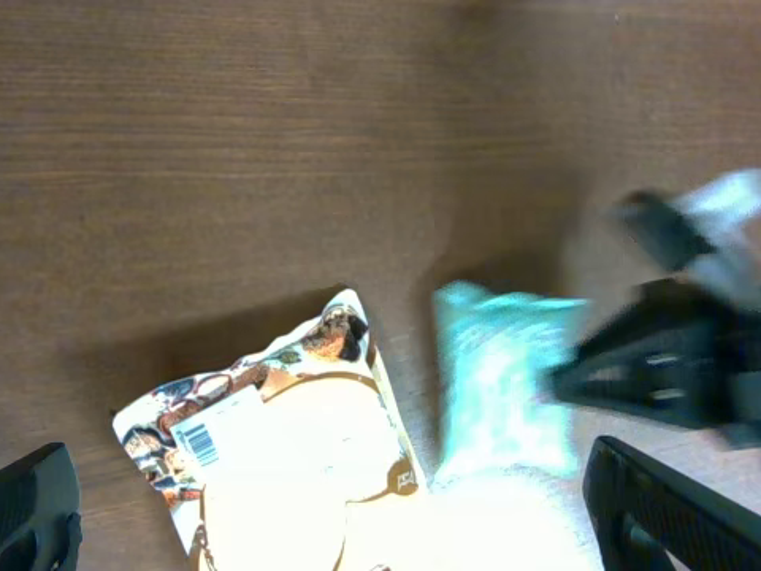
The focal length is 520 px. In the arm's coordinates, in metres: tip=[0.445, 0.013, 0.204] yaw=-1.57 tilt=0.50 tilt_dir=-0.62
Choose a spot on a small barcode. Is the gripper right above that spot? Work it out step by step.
Small barcode: pixel (197, 436)
Spot straight below the gripper: (217, 327)
Offset right in the image ≈ -0.013 m
Offset up in the image ≈ -0.054 m
Image right, in the arm's axes = (cos(yaw), sin(yaw)) = (cos(-1.57), sin(-1.57)) = (0.001, -1.000)
Image up, in the arm's axes = (-sin(yaw), cos(yaw)) = (1.000, 0.001)
Move = offset right × image right + offset up × image up = -0.013 × (0.001, -1.000) + (-0.054) × (1.000, 0.001) = (-0.054, 0.013) m
Goal = tip + move = (0.445, 0.013) + (-0.054, 0.013) = (0.391, 0.026) m
Length of the move = √((-0.054)² + 0.013²) = 0.056 m
Lined up (within 0.02 m)? 0.056 ≥ 0.02, so no
